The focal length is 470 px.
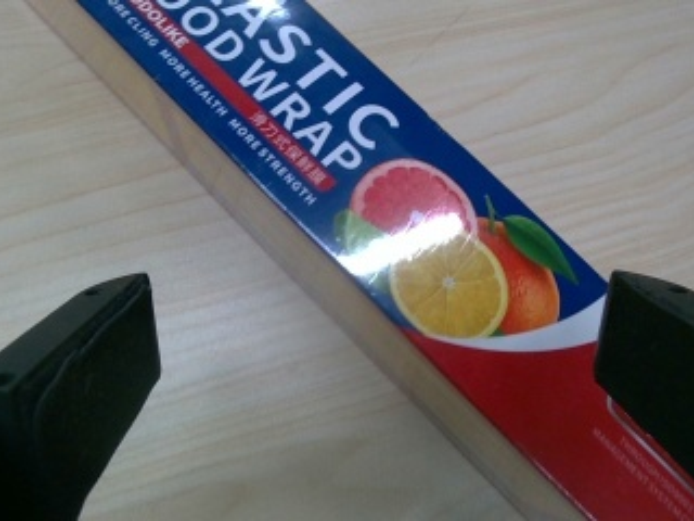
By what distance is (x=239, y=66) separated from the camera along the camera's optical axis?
12.9 centimetres

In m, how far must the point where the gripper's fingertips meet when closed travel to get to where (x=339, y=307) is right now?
0.032

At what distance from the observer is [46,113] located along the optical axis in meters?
0.170

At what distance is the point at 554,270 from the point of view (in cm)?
12.6

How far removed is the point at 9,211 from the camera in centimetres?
15.9

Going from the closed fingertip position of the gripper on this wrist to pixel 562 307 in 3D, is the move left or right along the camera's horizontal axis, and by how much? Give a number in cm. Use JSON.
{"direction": "right", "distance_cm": 5.0}

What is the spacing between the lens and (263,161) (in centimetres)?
12.3

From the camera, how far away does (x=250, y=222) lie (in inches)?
6.05

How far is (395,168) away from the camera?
0.128m

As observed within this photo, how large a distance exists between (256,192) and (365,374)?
0.075 metres

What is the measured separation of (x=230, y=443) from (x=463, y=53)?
0.182m

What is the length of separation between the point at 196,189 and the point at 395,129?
0.080 meters

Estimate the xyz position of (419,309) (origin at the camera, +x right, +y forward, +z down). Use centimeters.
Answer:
(1.8, 11.9, 1.2)

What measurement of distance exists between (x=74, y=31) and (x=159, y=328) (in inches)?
4.07

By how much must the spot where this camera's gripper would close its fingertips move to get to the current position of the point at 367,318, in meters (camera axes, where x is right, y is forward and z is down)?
(0.000, 0.017, 0.008)

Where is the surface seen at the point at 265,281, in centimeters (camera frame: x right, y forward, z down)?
(-2.9, 16.6, 0.7)

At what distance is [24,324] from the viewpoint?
0.490ft

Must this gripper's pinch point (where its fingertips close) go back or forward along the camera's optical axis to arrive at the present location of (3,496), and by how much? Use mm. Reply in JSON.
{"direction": "back", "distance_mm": 57}

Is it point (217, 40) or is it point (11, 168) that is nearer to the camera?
point (217, 40)

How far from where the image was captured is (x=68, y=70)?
175 millimetres

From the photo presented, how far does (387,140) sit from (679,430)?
0.299 feet

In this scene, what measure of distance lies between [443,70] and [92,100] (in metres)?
0.142

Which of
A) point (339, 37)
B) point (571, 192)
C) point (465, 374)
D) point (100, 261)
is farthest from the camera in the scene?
point (571, 192)

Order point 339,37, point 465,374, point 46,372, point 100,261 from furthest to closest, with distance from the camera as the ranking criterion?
point 100,261
point 339,37
point 465,374
point 46,372

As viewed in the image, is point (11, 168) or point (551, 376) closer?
point (551, 376)

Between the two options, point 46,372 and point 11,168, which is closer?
point 46,372

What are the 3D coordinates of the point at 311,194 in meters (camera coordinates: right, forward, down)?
(-0.009, 0.123, -0.017)
